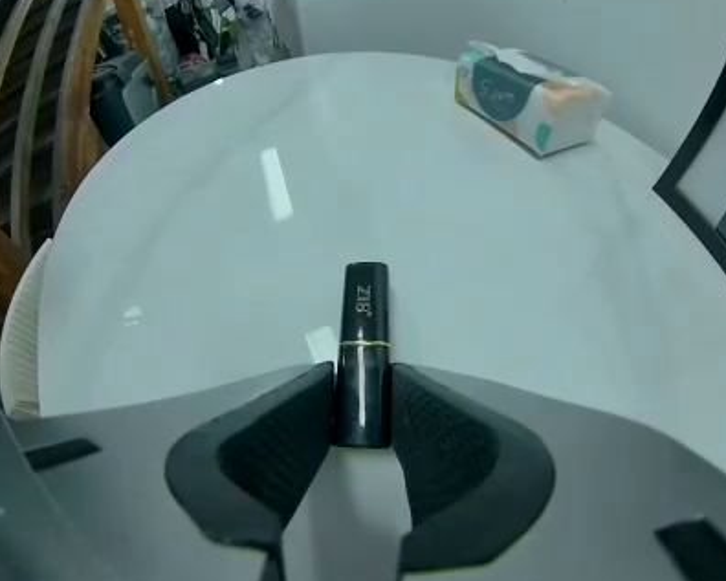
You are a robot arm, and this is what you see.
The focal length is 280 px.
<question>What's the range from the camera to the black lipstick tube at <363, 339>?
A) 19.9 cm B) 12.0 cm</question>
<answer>B</answer>
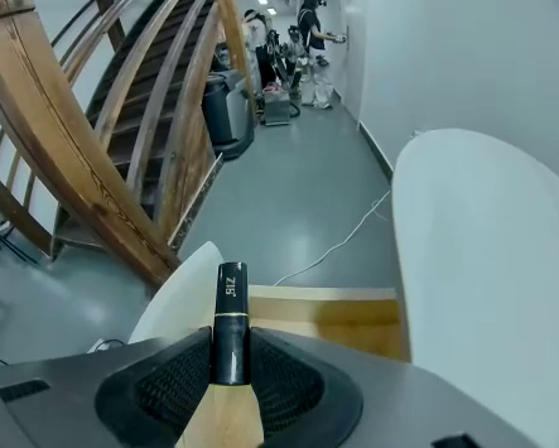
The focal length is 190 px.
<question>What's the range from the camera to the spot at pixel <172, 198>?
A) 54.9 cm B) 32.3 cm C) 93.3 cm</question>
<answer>C</answer>
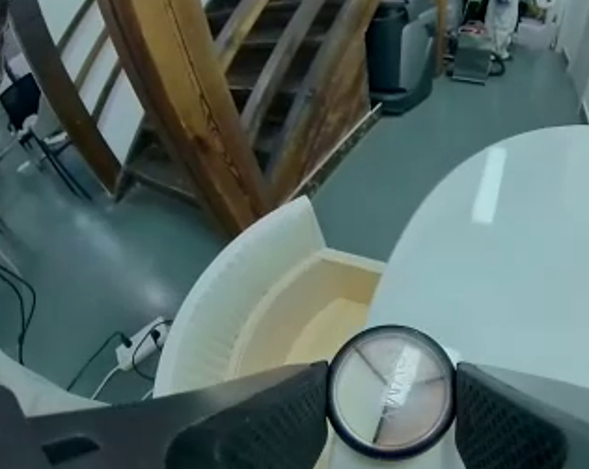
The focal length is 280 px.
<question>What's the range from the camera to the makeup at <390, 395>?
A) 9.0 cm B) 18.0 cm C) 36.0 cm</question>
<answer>A</answer>
